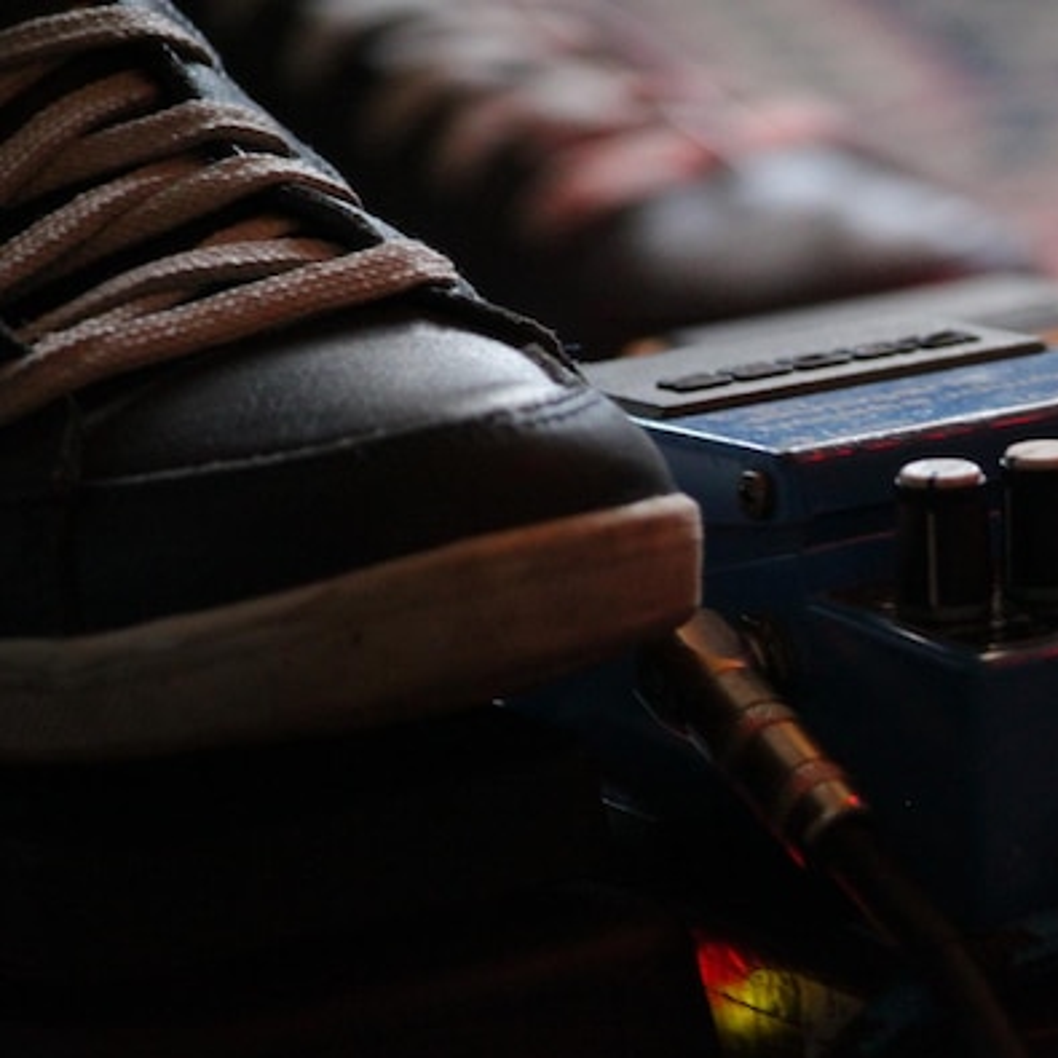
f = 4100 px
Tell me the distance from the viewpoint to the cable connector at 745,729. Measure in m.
0.516
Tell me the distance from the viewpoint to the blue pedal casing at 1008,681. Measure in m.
0.510
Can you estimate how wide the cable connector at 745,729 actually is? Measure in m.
0.012
